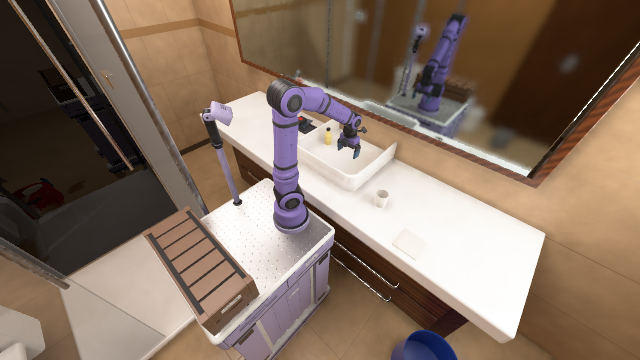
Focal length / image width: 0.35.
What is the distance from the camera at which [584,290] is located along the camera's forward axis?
129.0cm

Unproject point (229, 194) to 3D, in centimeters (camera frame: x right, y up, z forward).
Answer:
(-100.2, -16.1, 268.2)

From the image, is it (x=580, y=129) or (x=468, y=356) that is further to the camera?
(x=468, y=356)

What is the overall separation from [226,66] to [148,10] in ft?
2.529

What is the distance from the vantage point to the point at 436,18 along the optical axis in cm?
107.0

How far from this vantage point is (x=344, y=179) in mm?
1416

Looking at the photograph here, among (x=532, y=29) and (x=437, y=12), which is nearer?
(x=532, y=29)

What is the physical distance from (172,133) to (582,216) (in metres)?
3.596

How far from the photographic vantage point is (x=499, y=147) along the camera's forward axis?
116.1 centimetres

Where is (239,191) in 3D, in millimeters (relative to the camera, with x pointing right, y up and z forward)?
(-902, -129, 2715)

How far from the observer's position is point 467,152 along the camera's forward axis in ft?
4.198

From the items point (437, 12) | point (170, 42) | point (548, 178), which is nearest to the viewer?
point (437, 12)

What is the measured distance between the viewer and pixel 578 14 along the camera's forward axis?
79.8 centimetres

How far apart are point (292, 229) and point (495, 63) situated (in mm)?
1149

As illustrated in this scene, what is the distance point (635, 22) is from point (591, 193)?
672mm

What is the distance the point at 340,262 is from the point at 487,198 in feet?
3.628

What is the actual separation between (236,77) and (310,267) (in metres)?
2.264

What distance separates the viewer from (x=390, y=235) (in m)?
1.259

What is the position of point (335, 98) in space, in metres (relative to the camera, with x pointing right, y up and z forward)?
(0.110, 0.579, 1.720)

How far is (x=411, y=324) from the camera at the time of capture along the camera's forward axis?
1.786 m

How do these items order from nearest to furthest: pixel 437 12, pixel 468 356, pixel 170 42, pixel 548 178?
pixel 437 12 < pixel 548 178 < pixel 468 356 < pixel 170 42

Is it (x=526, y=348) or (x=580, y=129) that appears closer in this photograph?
(x=580, y=129)

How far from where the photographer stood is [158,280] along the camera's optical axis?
1.946 metres
